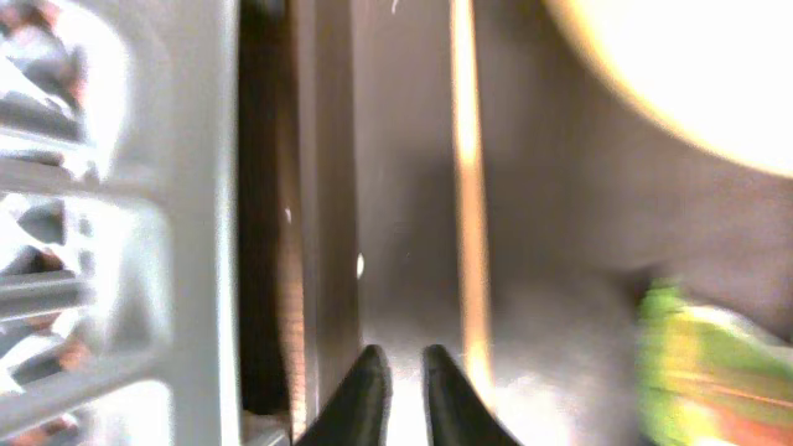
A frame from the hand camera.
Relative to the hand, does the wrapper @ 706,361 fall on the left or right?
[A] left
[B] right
B
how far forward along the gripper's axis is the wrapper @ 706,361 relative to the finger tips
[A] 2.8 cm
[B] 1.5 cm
B
